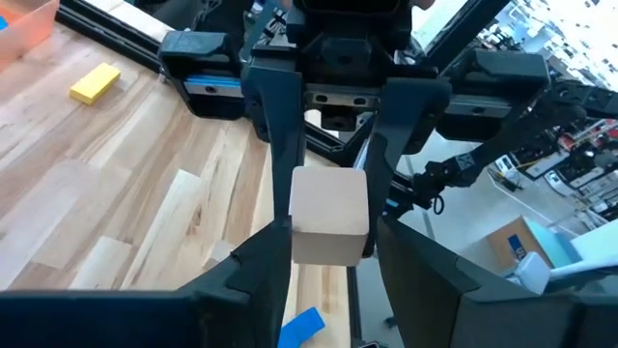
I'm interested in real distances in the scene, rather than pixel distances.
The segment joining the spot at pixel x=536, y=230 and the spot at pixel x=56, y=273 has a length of 3.177 metres.
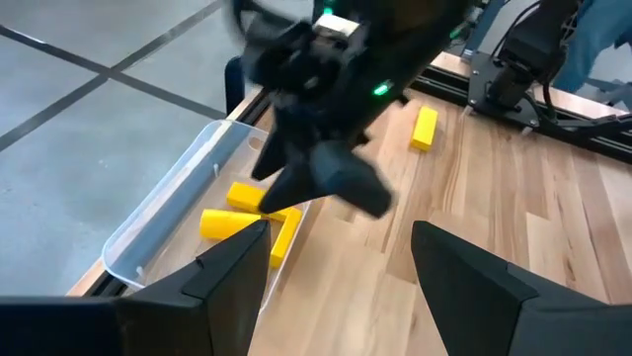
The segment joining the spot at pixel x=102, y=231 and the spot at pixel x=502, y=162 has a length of 1.402 metres.
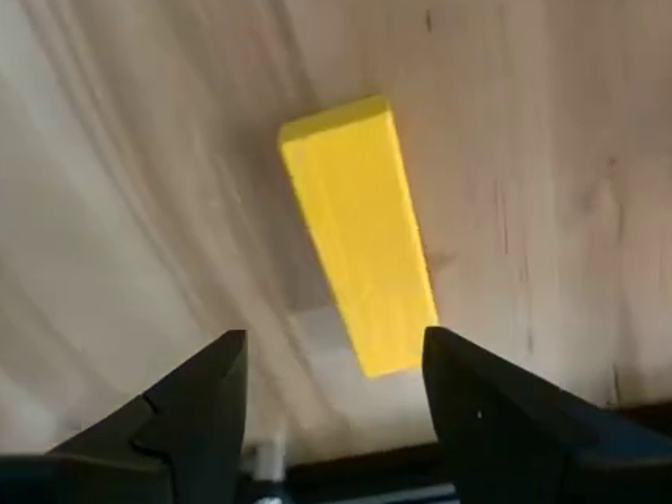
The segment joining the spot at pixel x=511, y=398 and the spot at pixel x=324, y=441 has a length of 0.169 metres.
